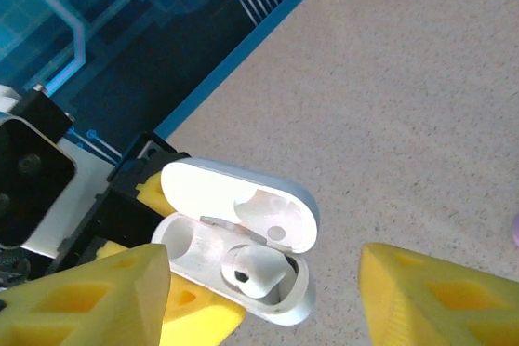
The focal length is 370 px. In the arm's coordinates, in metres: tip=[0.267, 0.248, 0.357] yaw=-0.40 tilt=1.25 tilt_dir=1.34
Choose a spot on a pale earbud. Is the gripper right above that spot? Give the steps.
Pale earbud: pixel (253, 269)
Where the gripper would land: (302, 292)
Error right in the image: about -0.011 m
Error up in the image: about 0.006 m
Image right, in the arm's axes = (cos(yaw), sin(yaw)) = (cos(-0.40), sin(-0.40)) = (0.921, -0.389)
Image up, in the arm's axes = (-sin(yaw), cos(yaw)) = (0.389, 0.921)
Move = error right * image right + error up * image up = -0.011 * (0.921, -0.389) + 0.006 * (0.389, 0.921) = (-0.008, 0.010) m
Goal = tip + move = (0.267, 0.248) + (-0.008, 0.010) = (0.259, 0.258) m
Length of the move = sqrt((-0.008)^2 + 0.010^2) = 0.013 m
Lined up (within 0.02 m)? 0.013 < 0.02, so yes
